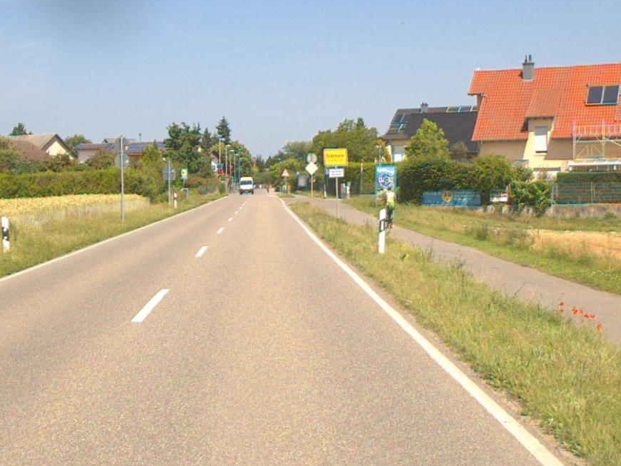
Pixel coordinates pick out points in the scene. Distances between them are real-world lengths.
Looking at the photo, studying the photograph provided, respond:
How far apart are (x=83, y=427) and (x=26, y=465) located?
100 centimetres

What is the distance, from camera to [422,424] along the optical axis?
7379 millimetres

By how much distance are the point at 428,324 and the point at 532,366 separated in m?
3.60

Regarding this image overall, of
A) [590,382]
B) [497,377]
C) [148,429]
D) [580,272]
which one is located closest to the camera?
[148,429]

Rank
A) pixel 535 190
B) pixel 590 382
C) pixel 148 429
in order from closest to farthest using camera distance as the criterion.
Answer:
pixel 148 429, pixel 590 382, pixel 535 190

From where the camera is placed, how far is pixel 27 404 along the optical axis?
8156 mm

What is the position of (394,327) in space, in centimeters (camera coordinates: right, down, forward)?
(89, 96, 1235)

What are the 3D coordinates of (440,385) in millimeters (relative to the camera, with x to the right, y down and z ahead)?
(990, 1108, 8842)

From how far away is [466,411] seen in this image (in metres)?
7.83

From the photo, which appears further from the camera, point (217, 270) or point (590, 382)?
point (217, 270)

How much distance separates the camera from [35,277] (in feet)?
66.1

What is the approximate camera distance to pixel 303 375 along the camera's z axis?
9338 mm

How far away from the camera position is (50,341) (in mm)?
11381

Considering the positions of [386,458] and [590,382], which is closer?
[386,458]

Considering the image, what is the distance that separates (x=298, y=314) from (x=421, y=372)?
14.3ft

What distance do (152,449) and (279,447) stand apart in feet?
2.41

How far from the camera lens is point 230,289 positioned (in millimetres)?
16772

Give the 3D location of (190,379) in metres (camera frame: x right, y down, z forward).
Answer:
(-0.94, 1.08, 8.99)

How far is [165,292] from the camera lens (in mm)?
16157

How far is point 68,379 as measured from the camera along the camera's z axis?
9.00 metres

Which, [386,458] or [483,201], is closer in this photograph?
[386,458]

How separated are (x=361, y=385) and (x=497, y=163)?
219 feet

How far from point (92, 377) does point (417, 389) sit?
2.55 metres
